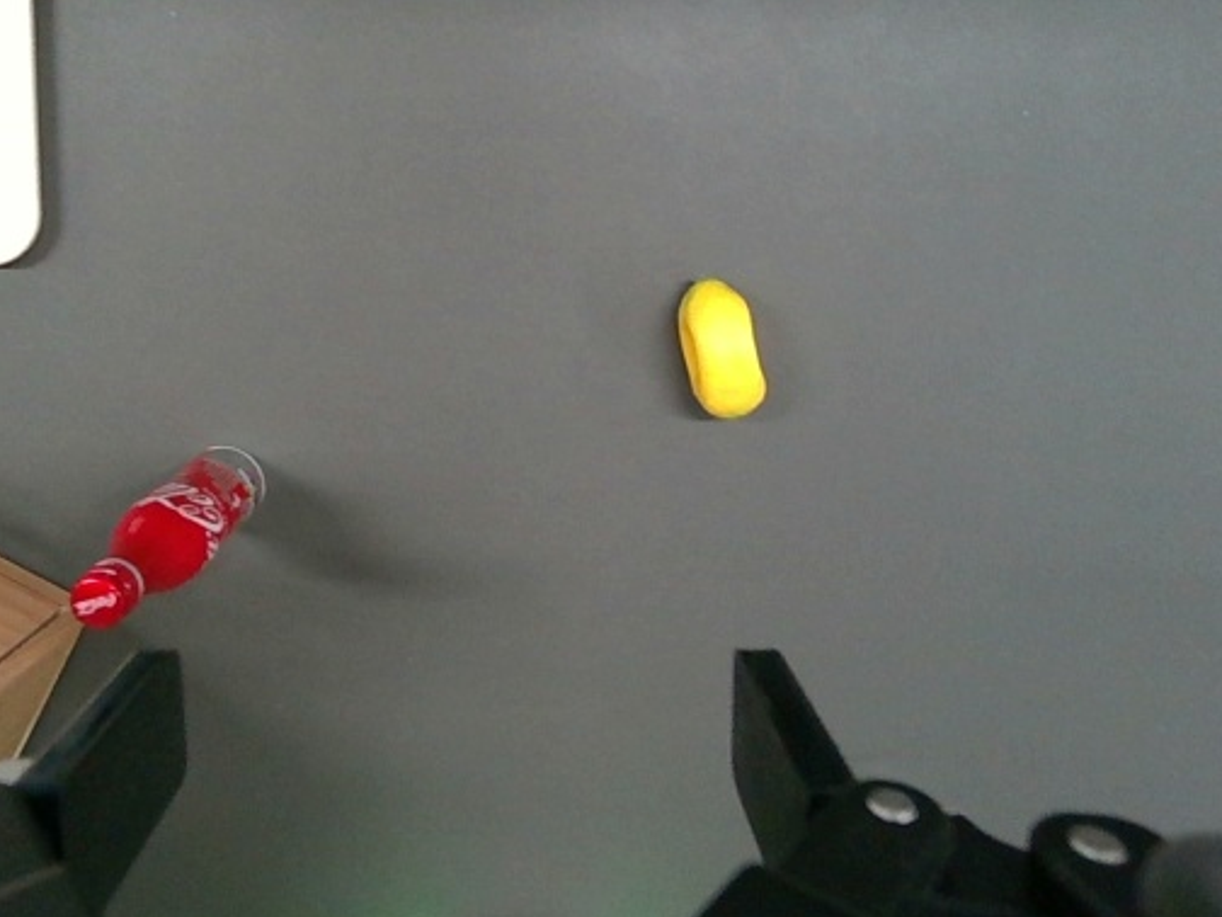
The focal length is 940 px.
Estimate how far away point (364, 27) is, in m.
0.569
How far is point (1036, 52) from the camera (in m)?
0.568
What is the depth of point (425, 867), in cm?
66.9
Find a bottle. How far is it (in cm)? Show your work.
Pixel: (168, 534)
Endpoints: (132, 505), (197, 570)
Size in the image = √((197 - 132)² + (570 - 505)²) = 92 px
Real size ≈ 5.2 cm
Distance from the camera = focal length · real size / size in the image = 940 · 5.2 / 92 = 53.1 cm
